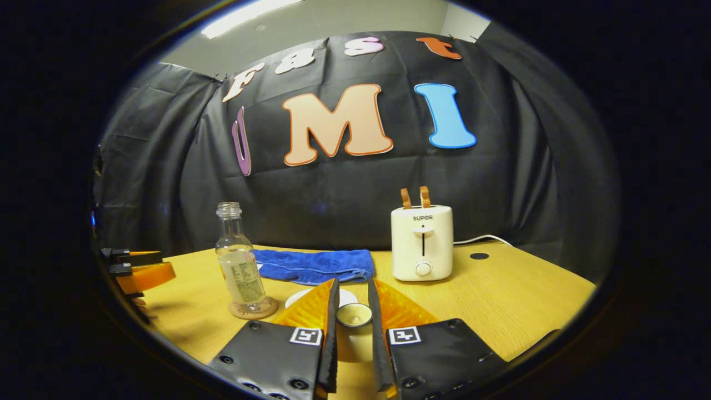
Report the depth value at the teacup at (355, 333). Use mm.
84

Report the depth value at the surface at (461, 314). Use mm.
185

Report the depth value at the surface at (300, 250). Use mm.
660

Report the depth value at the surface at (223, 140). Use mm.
645

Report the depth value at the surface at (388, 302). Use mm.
98

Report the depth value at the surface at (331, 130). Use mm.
567

